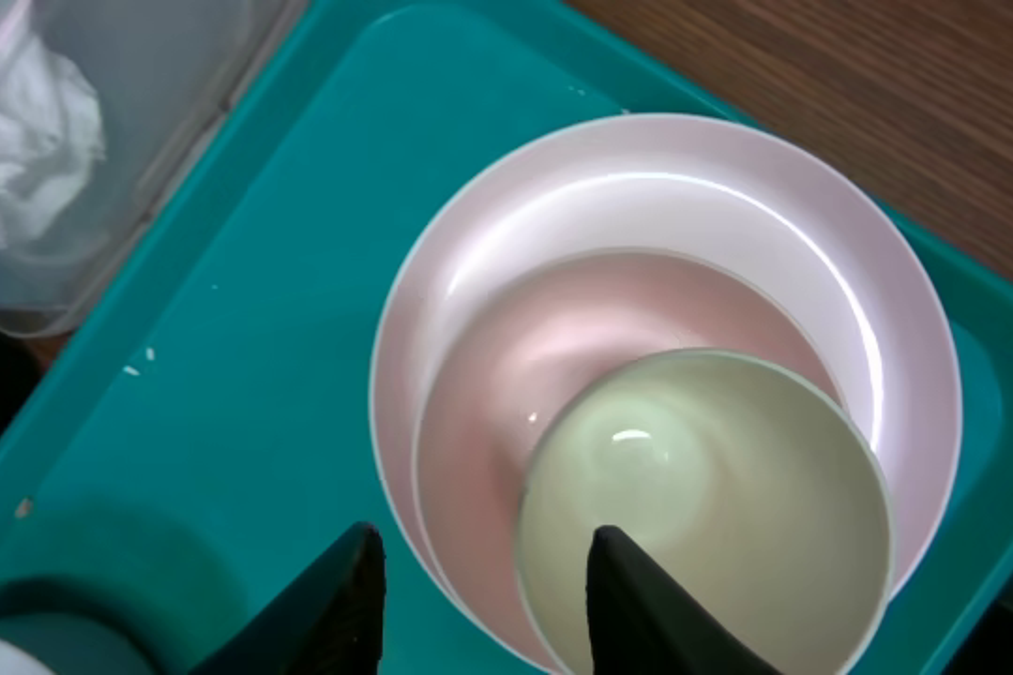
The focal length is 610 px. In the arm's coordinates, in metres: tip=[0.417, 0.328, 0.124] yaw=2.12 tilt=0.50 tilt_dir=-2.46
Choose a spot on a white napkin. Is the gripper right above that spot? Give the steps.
White napkin: at (2, 175)
Spot straight below the gripper: (508, 460)
Error right in the image: about -0.183 m
Error up in the image: about 0.100 m
Image right, in the arm's axes = (cos(yaw), sin(yaw)) = (cos(2.12), sin(2.12)) = (-0.522, 0.853)
Image up, in the arm's axes = (-sin(yaw), cos(yaw)) = (-0.853, -0.522)
Move = error right * image right + error up * image up = -0.183 * (-0.522, 0.853) + 0.100 * (-0.853, -0.522) = (0.010, -0.208) m
Target = tip + move = (0.417, 0.328) + (0.010, -0.208) = (0.427, 0.120) m
Distance to move = sqrt(0.010^2 + (-0.208)^2) = 0.208 m
Lined up (within 0.02 m)? 0.208 >= 0.02, so no
